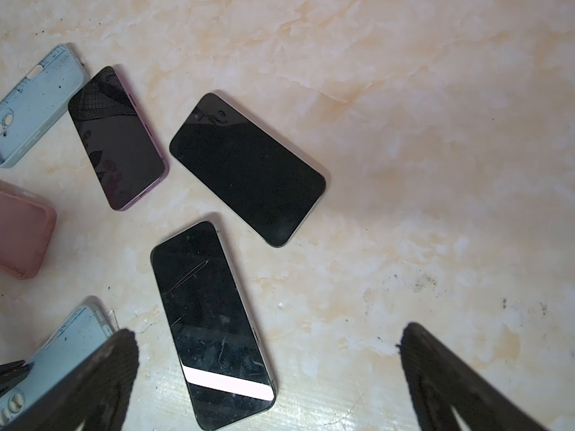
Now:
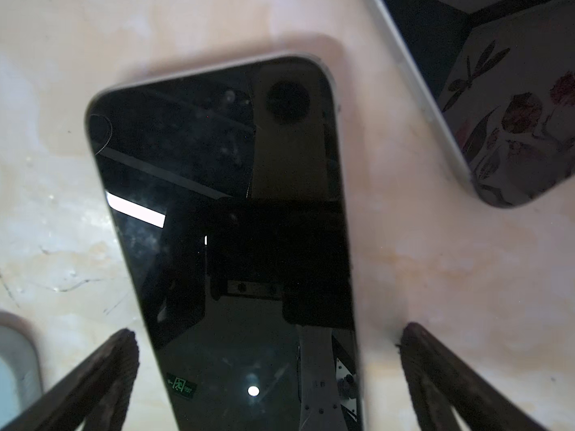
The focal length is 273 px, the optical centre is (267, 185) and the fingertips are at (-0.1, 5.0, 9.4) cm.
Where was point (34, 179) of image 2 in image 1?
[134, 286]
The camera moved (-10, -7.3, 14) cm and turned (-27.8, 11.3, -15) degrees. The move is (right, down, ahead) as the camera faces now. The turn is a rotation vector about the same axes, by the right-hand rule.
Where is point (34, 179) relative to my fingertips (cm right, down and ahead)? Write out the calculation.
In image 1: (134, 286)
Lens distortion: small, but non-square pixels can throw off triangulation
Depth ≈ 9.2 cm
Right of the camera = (x - centre x) * depth / focal length = (34 - 267) * 9.2 / 273 = -7.9 cm
Down from the camera = (y - centre y) * depth / focal length = (179 - 185) * 9.2 / 273 = -0.2 cm
From the fingertips = (right, down, depth) - fingertips = (-7.9, -0.2, 9.2) - (-0.1, 5.0, 9.4) = (-7.8, -5.2, -0.2) cm
Is that point where the fingertips would close? no
